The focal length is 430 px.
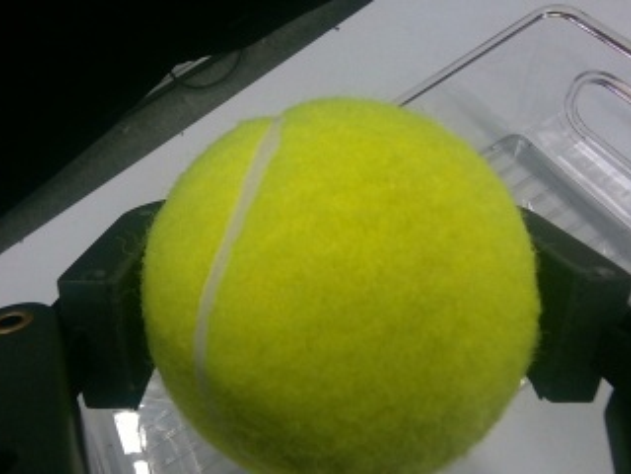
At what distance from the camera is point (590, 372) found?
0.256 ft

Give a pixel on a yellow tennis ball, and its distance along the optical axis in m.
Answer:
(340, 287), 0.057 m

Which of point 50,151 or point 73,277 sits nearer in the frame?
point 73,277

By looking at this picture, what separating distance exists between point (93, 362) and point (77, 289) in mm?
14

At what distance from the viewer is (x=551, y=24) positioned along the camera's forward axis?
178mm

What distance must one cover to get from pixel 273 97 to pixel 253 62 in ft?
3.453

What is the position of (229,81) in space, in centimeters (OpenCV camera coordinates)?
(-24.8, -44.6, 122.1)

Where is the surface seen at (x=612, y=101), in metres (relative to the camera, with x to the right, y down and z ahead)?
(0.148, -0.068, 0.221)

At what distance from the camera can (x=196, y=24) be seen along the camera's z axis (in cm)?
117.4

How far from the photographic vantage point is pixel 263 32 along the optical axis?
1.253m

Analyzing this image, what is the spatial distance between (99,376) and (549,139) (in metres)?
0.226

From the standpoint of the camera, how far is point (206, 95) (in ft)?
4.002

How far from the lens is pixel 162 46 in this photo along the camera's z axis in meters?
1.155

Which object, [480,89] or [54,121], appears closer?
[480,89]

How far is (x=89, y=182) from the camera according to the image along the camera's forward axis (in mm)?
1177

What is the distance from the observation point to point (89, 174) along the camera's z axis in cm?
119.1

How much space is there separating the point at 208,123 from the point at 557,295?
0.813ft

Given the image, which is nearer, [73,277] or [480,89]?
[73,277]
